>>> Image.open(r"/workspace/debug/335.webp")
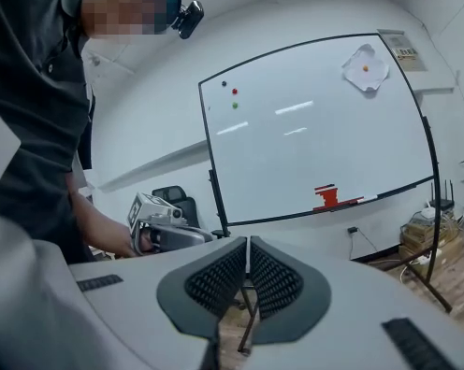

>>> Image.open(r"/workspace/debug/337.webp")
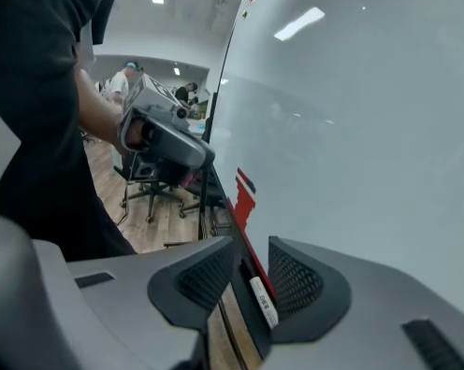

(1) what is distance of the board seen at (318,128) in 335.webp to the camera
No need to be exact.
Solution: The board seen at (318,128) in 335.webp sits about 56 cm away.
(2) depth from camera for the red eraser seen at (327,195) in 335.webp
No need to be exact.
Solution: About 57 cm from the camera.
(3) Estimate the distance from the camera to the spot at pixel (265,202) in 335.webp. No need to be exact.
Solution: It's 70 cm away.
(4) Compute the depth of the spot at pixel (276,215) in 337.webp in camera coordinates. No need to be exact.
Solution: Depth: 18 cm.
